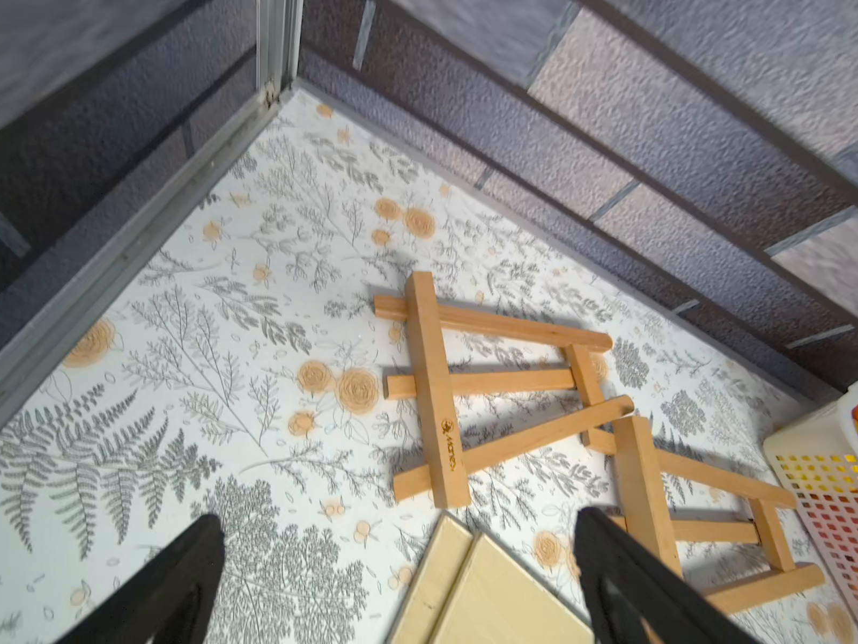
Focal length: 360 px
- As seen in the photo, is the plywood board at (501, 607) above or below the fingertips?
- In the photo, the plywood board at (501, 607) is below the fingertips.
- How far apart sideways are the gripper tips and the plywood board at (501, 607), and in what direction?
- Close to 8.9 centimeters to the right.
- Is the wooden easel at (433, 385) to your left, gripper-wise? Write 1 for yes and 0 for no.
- 0
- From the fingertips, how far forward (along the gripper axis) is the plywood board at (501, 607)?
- Something like 10.4 centimeters.
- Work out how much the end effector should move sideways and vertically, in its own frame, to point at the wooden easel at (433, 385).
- It's 3.3 centimeters to the right and 9.6 centimeters down.
